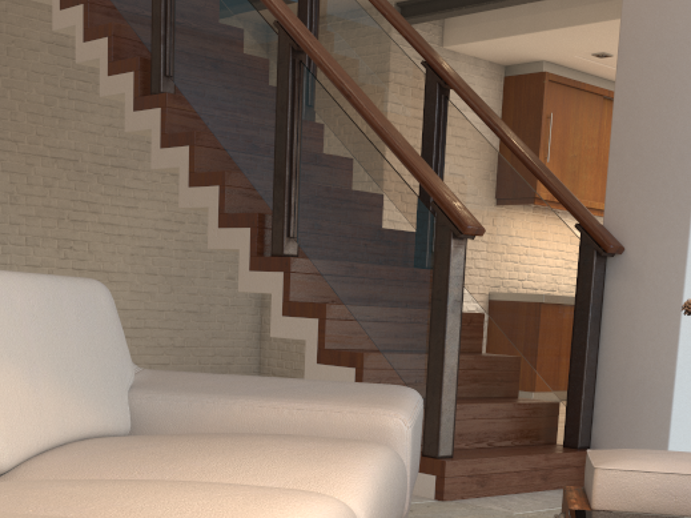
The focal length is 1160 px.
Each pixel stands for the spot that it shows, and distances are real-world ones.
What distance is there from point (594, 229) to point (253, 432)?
267cm

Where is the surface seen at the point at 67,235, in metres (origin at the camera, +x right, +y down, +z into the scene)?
(-2.16, -0.16, 9.49)

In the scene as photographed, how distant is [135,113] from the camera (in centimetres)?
619

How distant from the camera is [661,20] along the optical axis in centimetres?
507

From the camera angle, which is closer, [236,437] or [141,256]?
[236,437]

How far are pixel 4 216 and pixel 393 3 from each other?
3.38 meters

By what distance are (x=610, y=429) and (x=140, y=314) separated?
5641 mm

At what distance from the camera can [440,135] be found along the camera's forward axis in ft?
19.3

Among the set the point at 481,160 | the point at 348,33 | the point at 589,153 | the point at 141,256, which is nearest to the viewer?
the point at 481,160

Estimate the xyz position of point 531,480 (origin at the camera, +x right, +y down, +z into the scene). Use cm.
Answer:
(78, 90, 476)

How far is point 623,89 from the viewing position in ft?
17.0

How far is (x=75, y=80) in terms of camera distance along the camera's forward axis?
958 cm

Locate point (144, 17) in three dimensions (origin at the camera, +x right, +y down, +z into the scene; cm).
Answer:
(-98, -114, 624)

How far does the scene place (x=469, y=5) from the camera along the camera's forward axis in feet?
29.8

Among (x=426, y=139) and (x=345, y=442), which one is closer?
(x=345, y=442)

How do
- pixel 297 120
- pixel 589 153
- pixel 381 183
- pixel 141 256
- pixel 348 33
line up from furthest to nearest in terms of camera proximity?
pixel 589 153 > pixel 141 256 > pixel 348 33 > pixel 297 120 > pixel 381 183

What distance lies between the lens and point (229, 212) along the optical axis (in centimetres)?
560

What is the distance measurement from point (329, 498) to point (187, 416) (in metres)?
1.07

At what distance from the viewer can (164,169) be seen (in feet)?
19.8

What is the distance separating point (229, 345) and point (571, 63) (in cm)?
376

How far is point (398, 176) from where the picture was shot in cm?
479

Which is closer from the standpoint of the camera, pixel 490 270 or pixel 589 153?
pixel 490 270

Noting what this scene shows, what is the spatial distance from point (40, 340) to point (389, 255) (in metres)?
2.48
